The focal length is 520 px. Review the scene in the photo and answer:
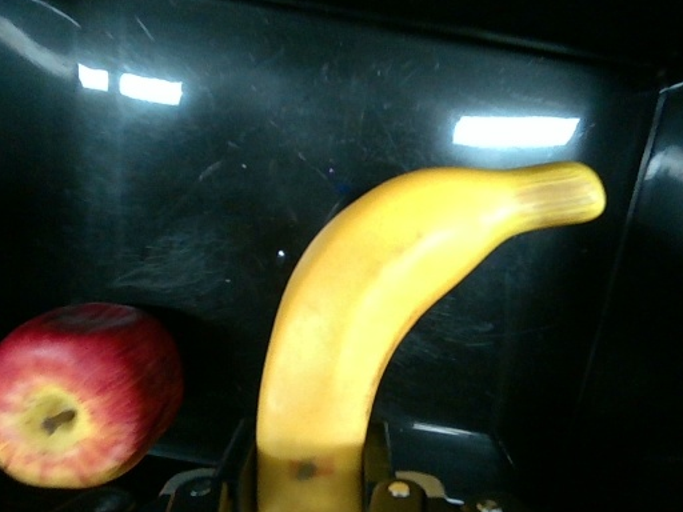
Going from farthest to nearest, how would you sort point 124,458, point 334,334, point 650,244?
point 650,244
point 124,458
point 334,334

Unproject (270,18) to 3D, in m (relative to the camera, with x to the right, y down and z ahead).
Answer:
(-0.030, -0.102, 0.223)

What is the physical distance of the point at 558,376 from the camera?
0.244 m

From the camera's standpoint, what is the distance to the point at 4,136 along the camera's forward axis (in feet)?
0.760

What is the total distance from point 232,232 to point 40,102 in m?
0.101

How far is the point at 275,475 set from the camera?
0.131 meters

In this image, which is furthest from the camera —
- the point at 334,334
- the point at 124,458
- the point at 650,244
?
the point at 650,244

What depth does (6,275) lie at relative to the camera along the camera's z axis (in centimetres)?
24.1

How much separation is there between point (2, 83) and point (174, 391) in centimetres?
15.5

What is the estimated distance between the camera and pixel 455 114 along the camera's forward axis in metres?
0.229

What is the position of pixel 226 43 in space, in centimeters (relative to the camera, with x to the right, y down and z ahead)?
(-5.0, -9.2, 22.6)

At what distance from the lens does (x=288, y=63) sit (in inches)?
8.91

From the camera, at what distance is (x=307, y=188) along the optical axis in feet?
0.768

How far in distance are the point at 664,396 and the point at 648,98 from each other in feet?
0.418

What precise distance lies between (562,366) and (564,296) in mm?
34

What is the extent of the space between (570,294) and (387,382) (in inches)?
3.74

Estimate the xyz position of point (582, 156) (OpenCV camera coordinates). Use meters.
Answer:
(0.107, -0.044, 0.230)

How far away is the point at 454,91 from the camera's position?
0.228 meters

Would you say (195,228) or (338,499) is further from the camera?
(195,228)

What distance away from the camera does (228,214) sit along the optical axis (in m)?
0.236

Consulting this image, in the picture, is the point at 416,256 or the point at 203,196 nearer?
the point at 416,256

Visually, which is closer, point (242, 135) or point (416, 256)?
point (416, 256)

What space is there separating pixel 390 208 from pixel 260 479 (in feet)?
0.260
